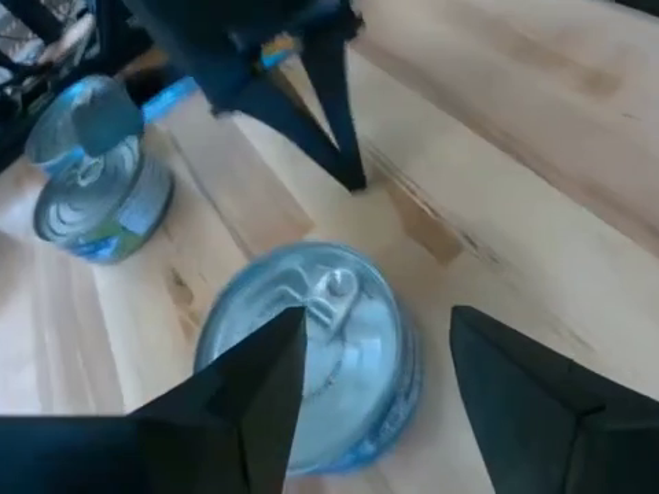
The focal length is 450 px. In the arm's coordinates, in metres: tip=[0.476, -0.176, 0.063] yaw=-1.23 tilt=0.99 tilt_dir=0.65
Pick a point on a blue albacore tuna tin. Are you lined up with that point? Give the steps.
Blue albacore tuna tin: at (363, 369)
Spot straight below the gripper: (451, 396)
Error right in the image ≈ -0.022 m
Error up in the image ≈ 0.004 m
Image right, in the arm's axes = (cos(yaw), sin(yaw)) = (cos(-1.23), sin(-1.23)) = (0.334, -0.942)
Image up, in the arm's axes = (-sin(yaw), cos(yaw)) = (0.942, 0.334)
Move = error right × image right + error up × image up = -0.022 × (0.334, -0.942) + 0.004 × (0.942, 0.334) = (-0.004, 0.022) m
Goal = tip + move = (0.476, -0.176) + (-0.004, 0.022) = (0.472, -0.154) m
Distance to move = √((-0.004)² + 0.022²) = 0.022 m
Lined up (within 0.02 m)? 0.022 ≥ 0.02, so no
